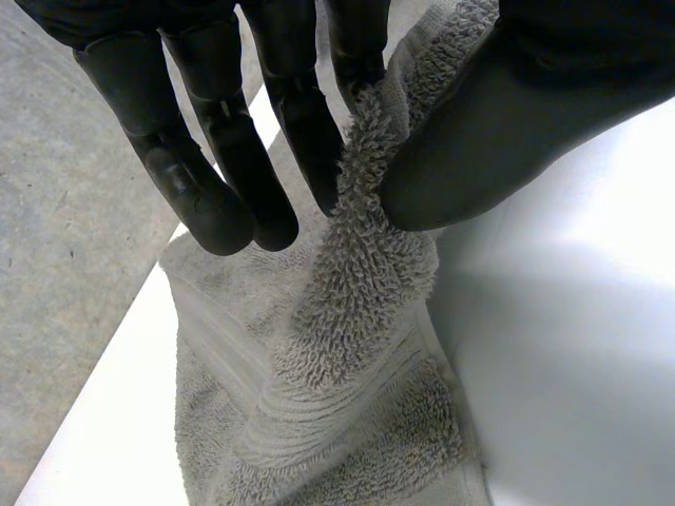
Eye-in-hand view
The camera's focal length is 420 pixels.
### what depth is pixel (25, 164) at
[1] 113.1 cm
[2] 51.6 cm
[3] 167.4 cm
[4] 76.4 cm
2

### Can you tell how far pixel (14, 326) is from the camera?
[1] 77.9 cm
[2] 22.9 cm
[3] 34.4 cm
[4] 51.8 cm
4

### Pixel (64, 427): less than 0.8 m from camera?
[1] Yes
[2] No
1

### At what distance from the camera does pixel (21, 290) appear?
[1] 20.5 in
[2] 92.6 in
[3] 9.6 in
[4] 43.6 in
1

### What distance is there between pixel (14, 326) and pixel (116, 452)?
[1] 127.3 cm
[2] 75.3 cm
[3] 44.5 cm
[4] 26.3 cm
4

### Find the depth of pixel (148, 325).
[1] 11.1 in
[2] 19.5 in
2

